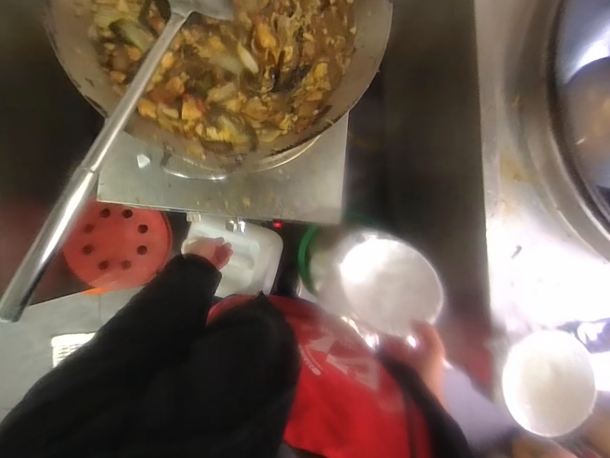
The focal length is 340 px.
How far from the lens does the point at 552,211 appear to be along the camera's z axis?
2.305 ft

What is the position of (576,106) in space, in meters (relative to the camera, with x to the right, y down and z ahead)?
(0.773, -0.348, 0.953)

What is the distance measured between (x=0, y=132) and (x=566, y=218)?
58.94 inches

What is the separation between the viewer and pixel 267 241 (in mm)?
1011

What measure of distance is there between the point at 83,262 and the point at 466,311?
110.3 cm

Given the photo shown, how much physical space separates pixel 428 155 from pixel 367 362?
26.44 inches

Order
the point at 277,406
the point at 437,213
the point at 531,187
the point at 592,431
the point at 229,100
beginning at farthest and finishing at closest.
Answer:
1. the point at 592,431
2. the point at 437,213
3. the point at 531,187
4. the point at 229,100
5. the point at 277,406

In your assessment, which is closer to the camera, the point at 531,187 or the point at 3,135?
the point at 531,187

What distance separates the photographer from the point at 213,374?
0.26 metres

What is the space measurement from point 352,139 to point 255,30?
898 mm

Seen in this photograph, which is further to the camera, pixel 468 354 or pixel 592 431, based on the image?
pixel 592 431

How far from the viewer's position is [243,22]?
21.08 inches

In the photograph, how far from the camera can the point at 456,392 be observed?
1.42 m

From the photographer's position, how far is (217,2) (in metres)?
0.53

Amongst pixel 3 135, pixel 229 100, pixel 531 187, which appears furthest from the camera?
pixel 3 135

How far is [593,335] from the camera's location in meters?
0.76

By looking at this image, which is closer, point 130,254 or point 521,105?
point 521,105

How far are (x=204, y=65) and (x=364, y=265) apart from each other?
415 millimetres

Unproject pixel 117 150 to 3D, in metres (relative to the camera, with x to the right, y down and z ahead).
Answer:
(-0.365, -0.154, 0.652)

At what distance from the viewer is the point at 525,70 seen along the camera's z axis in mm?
701

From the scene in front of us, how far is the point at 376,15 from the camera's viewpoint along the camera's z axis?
0.52 m

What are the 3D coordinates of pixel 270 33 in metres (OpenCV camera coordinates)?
(-0.054, -0.311, 0.533)

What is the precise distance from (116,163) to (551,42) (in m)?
0.89
